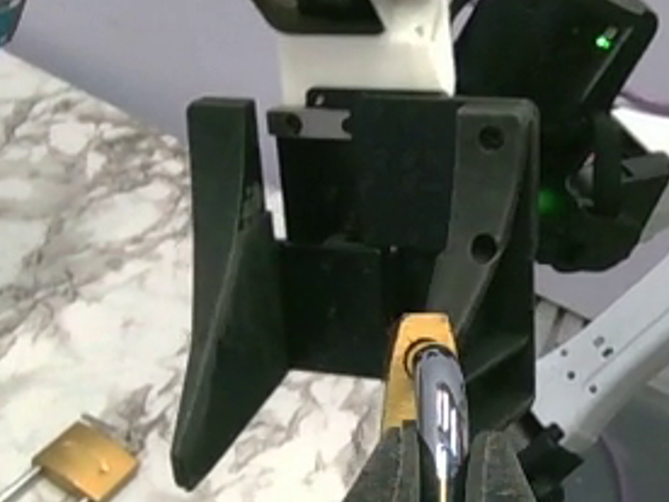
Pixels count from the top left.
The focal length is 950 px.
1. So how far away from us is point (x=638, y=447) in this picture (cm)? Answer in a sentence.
The range from the camera to point (x=638, y=447) is 85.9cm.
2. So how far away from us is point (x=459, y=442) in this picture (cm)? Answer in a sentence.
The range from the camera to point (x=459, y=442) is 13.3cm.
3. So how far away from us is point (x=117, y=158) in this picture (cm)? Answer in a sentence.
The range from the camera to point (x=117, y=158) is 98.0cm.
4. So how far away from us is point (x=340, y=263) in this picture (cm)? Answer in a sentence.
The range from the camera to point (x=340, y=263) is 32.8cm.
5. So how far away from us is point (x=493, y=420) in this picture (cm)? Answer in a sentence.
The range from the camera to point (x=493, y=420) is 30.9cm.
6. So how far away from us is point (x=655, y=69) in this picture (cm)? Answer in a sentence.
The range from the camera to point (x=655, y=69) is 80.2cm.
